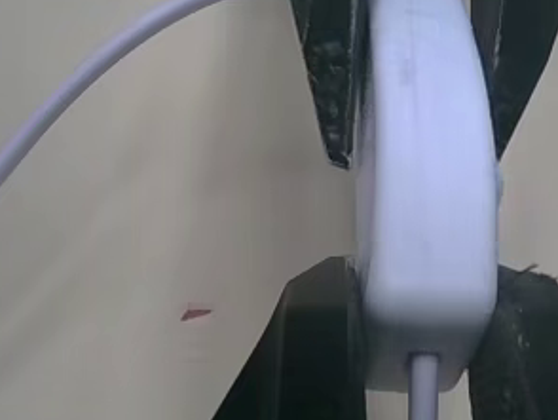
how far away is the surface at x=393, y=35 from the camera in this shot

About 8.9 cm.

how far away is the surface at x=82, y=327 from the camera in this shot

About 18.1 cm.

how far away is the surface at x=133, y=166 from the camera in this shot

About 20.9 cm.

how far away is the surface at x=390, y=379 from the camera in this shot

About 8.4 cm.

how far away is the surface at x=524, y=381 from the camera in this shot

About 6.6 cm.

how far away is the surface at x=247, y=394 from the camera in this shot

About 7.0 cm.

